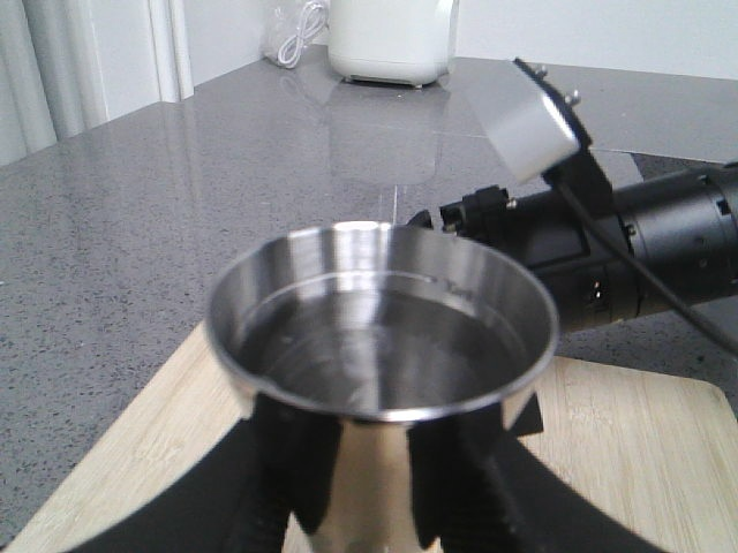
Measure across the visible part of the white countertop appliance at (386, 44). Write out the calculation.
Physical span ~ 20.6 cm
Endpoints: (328, 44), (453, 44)
Span in pixels = 453 - 328 = 125 px
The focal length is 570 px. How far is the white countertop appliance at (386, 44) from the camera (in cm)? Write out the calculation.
Depth = focal length * physical span / span in pixels = 570 * 20.6 / 125 = 93.9 cm
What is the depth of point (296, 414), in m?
0.062
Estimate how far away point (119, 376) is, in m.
0.305
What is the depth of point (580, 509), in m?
0.065
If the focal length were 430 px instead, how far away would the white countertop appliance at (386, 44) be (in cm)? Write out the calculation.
Depth = focal length * physical span / span in pixels = 430 * 20.6 / 125 = 70.9 cm
